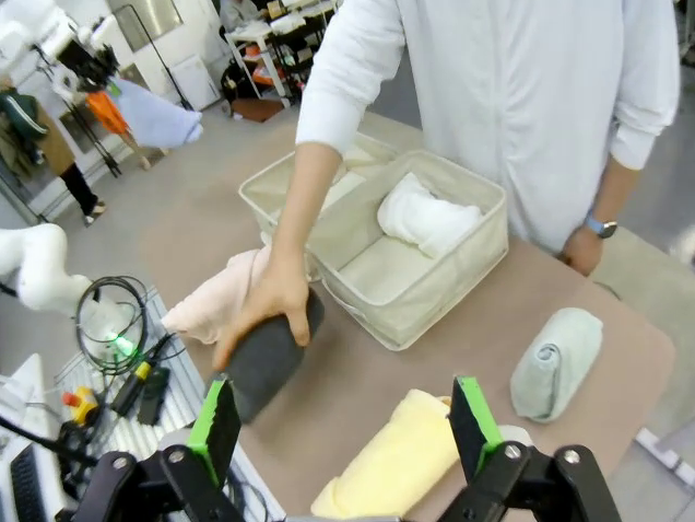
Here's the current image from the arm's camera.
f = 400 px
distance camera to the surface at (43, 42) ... 48.1cm
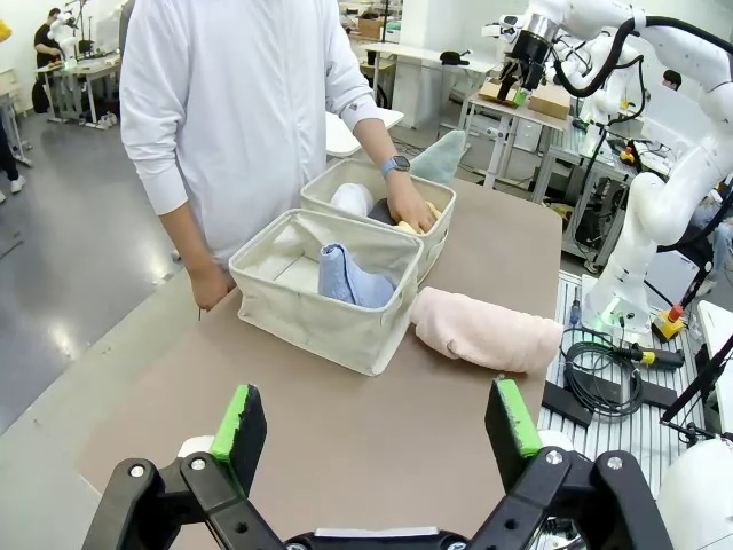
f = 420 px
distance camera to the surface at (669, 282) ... 195.0cm
